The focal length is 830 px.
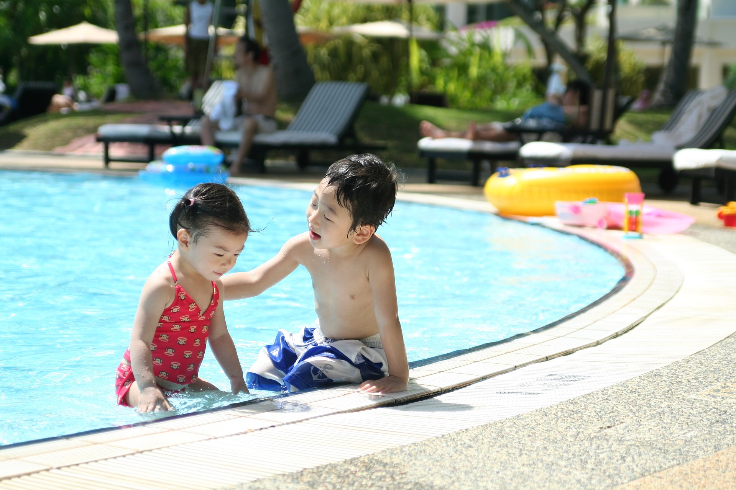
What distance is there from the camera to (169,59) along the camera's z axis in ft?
92.5

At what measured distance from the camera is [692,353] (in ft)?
11.8

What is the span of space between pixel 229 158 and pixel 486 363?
1071cm

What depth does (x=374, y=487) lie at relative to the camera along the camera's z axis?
209 centimetres

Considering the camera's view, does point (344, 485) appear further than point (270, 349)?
No

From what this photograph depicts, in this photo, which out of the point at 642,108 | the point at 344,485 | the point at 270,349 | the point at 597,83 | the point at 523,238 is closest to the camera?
the point at 344,485

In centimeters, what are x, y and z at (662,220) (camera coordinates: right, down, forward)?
(273, -23, 773)

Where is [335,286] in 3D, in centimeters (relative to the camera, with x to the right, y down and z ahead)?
(-13, 16, 327)

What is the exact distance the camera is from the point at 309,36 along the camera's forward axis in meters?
22.7

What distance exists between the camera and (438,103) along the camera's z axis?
19.5m

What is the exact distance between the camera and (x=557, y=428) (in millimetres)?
2600

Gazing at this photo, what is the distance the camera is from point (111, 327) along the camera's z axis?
199 inches

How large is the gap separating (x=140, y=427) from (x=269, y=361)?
1012 mm

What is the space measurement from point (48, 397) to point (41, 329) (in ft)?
4.33

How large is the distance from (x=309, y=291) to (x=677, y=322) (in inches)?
112

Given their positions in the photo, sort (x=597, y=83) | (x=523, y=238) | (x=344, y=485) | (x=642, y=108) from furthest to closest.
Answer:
(x=597, y=83) → (x=642, y=108) → (x=523, y=238) → (x=344, y=485)

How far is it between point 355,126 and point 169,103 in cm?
511

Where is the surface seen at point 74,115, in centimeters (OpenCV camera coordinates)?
(-611, -271, 1739)

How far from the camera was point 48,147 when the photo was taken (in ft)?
52.6

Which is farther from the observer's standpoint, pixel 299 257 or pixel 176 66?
pixel 176 66

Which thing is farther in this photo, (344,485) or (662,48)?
(662,48)

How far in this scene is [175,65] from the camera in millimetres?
27297

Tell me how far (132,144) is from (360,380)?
46.2 ft
